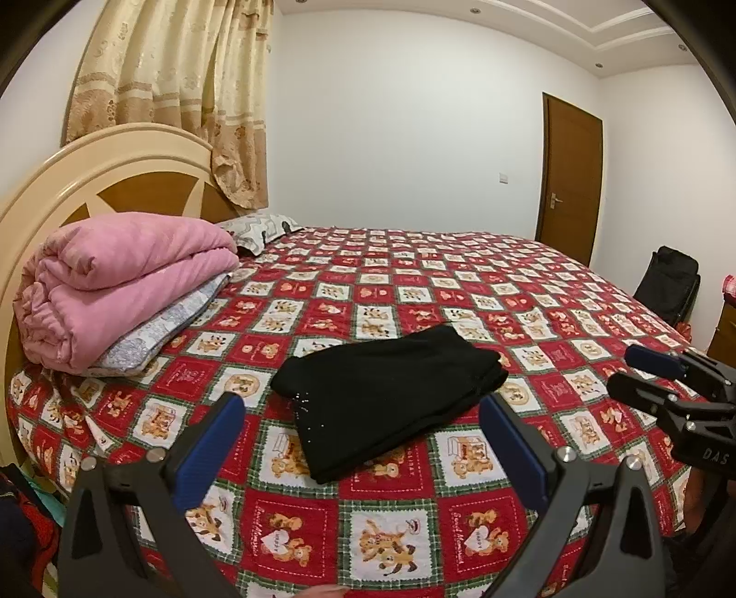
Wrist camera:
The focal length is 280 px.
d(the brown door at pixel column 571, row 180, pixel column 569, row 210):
0.3 m
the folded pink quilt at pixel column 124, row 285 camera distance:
0.3 m
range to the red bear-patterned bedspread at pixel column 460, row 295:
0.7 m
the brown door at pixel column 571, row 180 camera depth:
2.0 m
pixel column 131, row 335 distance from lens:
0.3 m
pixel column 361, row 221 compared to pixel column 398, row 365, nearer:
Pixel column 398, row 365
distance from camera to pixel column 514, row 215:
2.3 m
